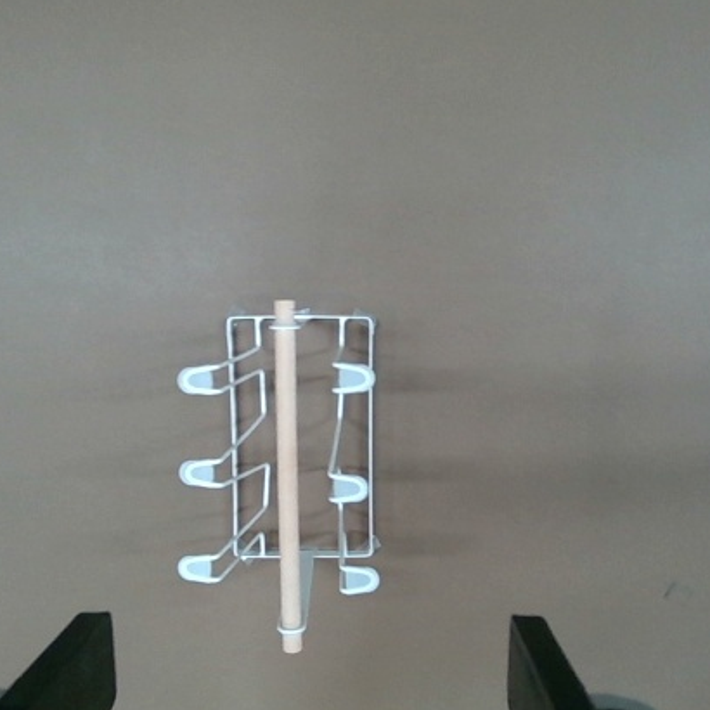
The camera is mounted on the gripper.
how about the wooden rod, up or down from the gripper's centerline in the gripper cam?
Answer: up
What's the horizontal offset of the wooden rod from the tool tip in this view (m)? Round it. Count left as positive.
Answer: 0.04
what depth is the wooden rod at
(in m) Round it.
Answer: 0.45
